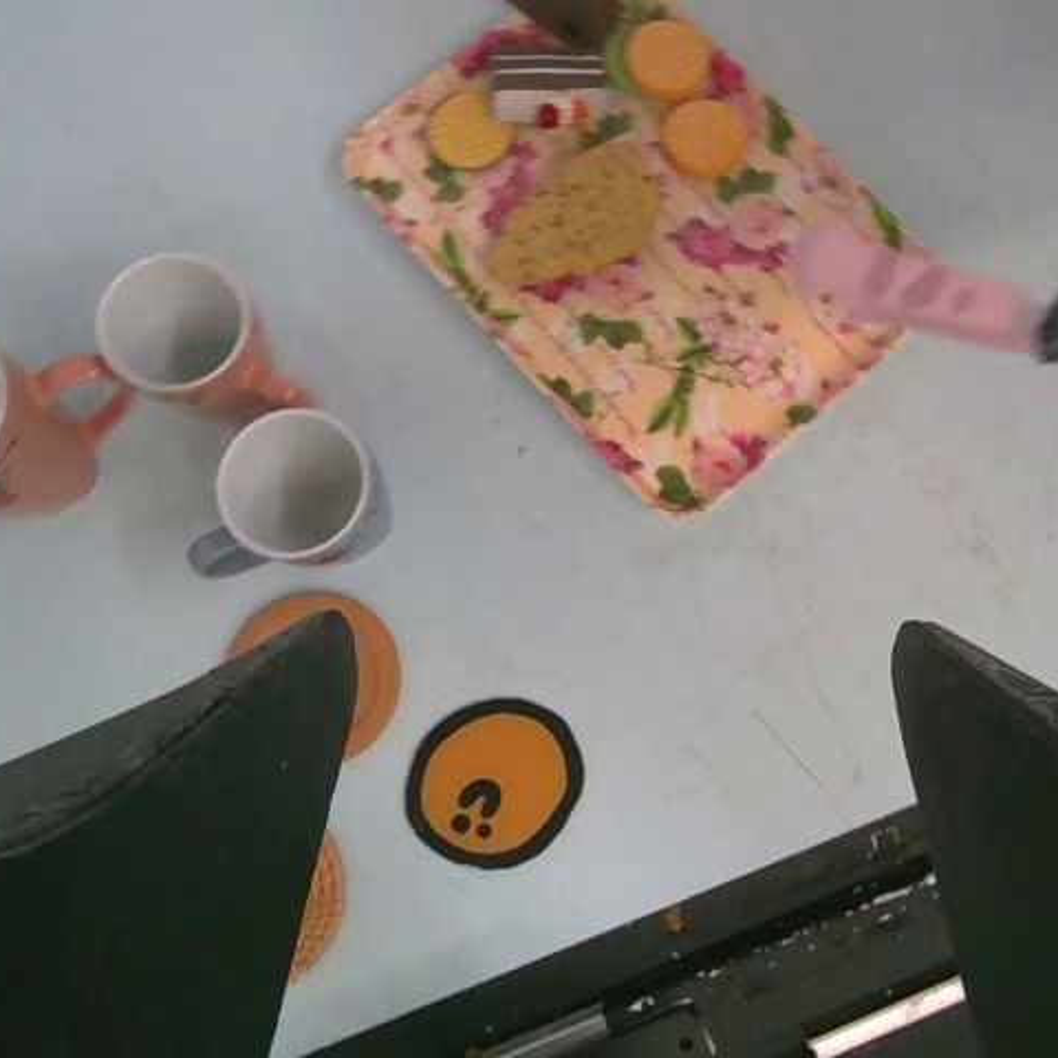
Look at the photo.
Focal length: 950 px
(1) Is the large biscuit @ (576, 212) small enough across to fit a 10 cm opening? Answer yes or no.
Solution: yes
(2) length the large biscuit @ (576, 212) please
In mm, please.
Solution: 103 mm
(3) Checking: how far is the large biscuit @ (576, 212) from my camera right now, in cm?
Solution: 51.4 cm
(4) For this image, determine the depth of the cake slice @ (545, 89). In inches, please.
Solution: 20.6 in
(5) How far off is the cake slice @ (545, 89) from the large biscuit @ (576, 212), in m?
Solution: 0.074 m
